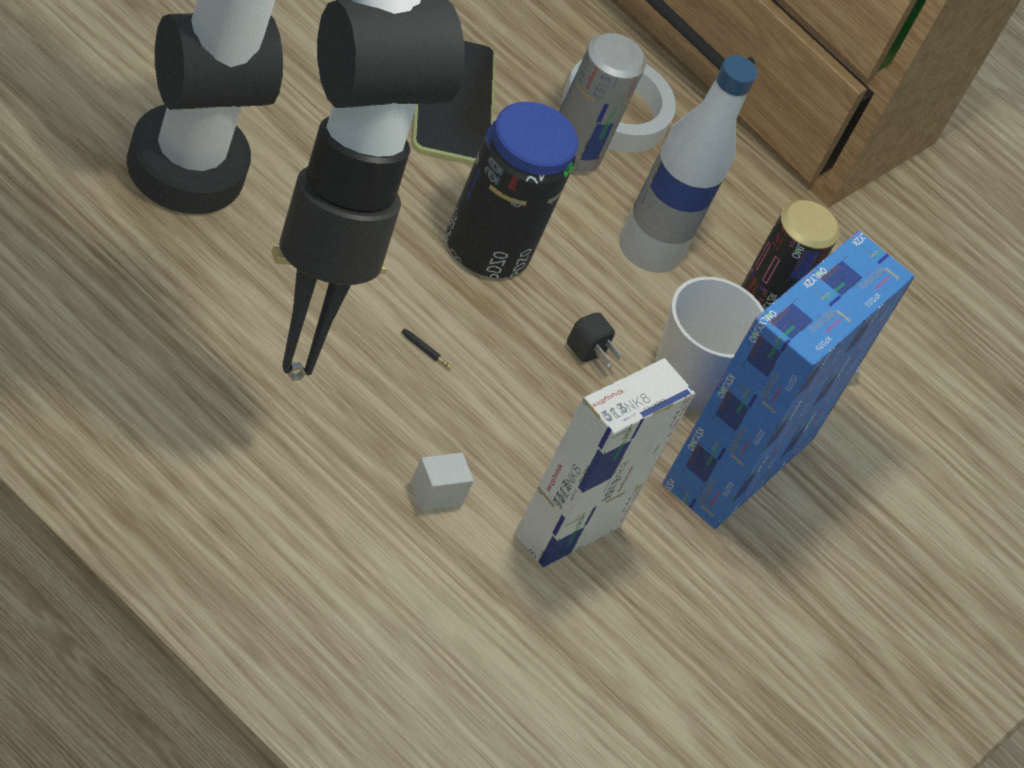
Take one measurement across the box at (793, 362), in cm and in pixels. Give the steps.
Real span ≈ 26.8 cm
Opposite edges: (699, 515), (870, 240)
Span in pixels = √((870 - 699)² + (515 - 240)²) = 324 px
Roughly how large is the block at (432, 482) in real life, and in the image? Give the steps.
Real span ≈ 5.0 cm
Opposite edges: (411, 485), (472, 477)
Span in pixels = √((472 - 411)² + (485 - 477)²) = 62 px
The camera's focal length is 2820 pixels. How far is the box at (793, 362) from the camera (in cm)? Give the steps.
Depth = focal length × real span / span in pixels = 2820 × 26.8 / 324 = 233.3 cm
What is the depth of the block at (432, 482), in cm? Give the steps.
Depth = focal length × real span / span in pixels = 2820 × 5.0 / 62 = 227.4 cm
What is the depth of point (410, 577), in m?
2.21
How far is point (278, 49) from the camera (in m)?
2.28
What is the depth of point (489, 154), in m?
2.33
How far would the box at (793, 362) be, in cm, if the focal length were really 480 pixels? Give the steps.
Depth = focal length × real span / span in pixels = 480 × 26.8 / 324 = 39.7 cm
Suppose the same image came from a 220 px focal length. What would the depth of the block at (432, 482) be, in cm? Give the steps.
Depth = focal length × real span / span in pixels = 220 × 5.0 / 62 = 17.7 cm
